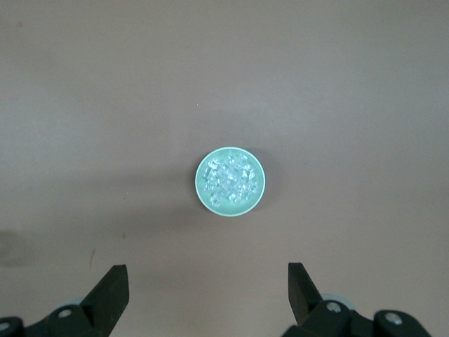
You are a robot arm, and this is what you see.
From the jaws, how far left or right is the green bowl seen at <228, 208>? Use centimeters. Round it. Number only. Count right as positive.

2

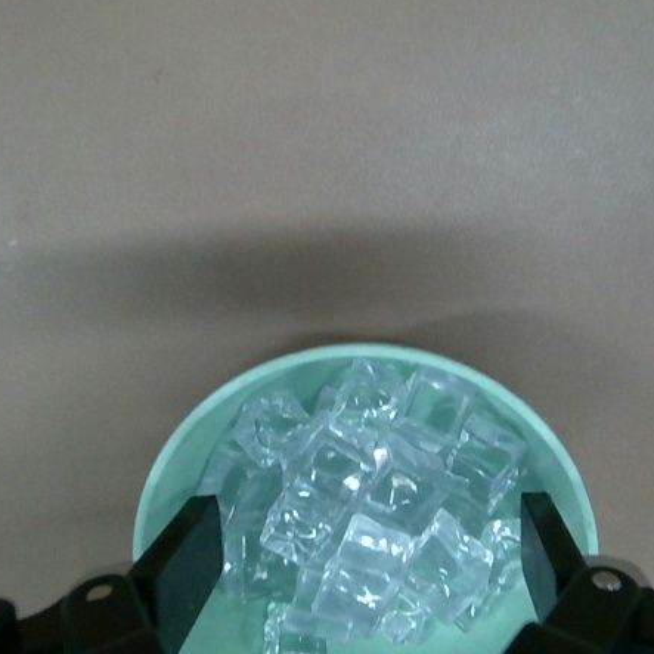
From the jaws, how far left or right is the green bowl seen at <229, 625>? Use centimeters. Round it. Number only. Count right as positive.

-5

